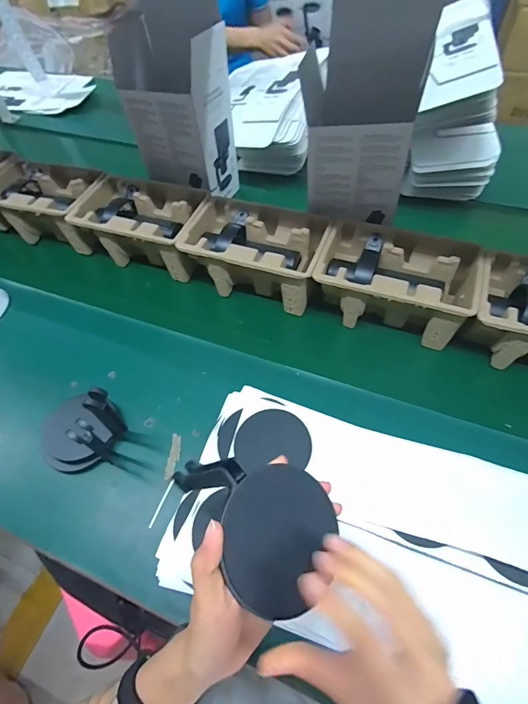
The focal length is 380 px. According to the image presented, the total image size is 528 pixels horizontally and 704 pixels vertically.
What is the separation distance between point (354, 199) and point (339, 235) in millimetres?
76

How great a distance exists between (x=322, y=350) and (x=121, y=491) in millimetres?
393

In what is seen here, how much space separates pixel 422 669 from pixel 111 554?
0.379m

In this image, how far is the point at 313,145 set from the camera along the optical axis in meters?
0.576

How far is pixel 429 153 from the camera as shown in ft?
2.496

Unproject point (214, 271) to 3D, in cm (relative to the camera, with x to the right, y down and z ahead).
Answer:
(-8.4, -13.6, 63.3)

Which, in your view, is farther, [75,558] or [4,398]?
[4,398]

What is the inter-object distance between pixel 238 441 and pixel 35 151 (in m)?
1.365

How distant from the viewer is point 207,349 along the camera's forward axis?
58.5 centimetres

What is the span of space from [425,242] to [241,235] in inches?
11.87

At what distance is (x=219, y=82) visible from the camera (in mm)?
673

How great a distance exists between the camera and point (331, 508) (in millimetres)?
301

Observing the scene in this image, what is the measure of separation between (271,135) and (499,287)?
21.86 inches

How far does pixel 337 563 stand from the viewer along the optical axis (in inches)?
9.21

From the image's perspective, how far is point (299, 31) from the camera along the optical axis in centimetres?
123.3

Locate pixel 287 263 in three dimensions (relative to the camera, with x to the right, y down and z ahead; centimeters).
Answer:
(3.6, -14.1, 59.4)

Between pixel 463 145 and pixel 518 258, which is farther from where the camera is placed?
pixel 463 145

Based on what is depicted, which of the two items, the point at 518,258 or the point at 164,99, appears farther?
the point at 164,99

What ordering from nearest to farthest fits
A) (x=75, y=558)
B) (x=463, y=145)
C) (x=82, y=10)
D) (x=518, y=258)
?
(x=75, y=558), (x=518, y=258), (x=463, y=145), (x=82, y=10)

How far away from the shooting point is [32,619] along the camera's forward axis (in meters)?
1.041

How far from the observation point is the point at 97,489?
1.610ft

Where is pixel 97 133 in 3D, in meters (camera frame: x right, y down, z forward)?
(-0.565, -0.742, 1.275)

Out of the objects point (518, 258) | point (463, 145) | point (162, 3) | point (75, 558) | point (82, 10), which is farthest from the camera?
point (82, 10)
